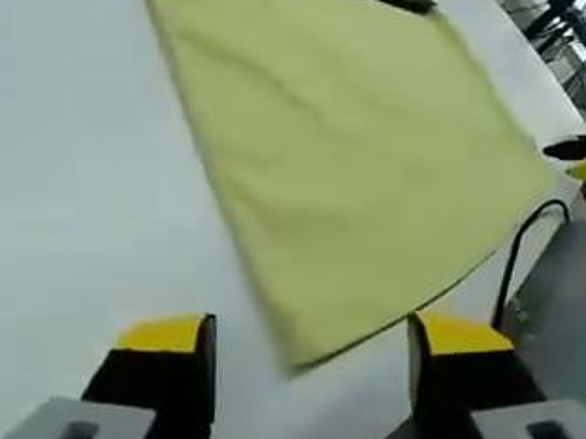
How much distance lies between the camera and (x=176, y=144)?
15.5cm

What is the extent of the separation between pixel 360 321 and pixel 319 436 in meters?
0.053

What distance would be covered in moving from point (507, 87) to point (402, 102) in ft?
0.876

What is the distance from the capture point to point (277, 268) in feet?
0.509

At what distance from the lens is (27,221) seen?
111 mm

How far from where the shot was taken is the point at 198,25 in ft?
0.612

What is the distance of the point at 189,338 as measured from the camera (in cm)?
10.0

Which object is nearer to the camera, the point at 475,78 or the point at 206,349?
the point at 206,349

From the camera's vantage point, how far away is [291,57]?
214 millimetres

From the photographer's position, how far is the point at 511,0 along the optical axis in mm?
1845

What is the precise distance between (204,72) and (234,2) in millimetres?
68

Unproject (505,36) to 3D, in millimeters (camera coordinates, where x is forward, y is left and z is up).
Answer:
(578, -380, 311)

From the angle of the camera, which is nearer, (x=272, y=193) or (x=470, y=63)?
(x=272, y=193)

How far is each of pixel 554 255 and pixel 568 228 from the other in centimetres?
5.7

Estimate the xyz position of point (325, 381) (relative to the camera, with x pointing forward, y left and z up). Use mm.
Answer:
(144, -12, -63)

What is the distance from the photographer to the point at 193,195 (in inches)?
5.89

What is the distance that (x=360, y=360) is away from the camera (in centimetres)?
15.6

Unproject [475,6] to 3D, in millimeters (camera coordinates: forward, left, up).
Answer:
(561, -318, 356)

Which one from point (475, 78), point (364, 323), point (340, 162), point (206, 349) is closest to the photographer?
point (206, 349)

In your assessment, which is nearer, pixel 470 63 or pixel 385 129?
pixel 385 129

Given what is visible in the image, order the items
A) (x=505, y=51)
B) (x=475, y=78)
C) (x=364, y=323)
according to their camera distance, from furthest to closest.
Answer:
(x=505, y=51) → (x=475, y=78) → (x=364, y=323)

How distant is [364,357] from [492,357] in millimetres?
78

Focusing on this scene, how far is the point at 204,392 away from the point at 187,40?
160 millimetres
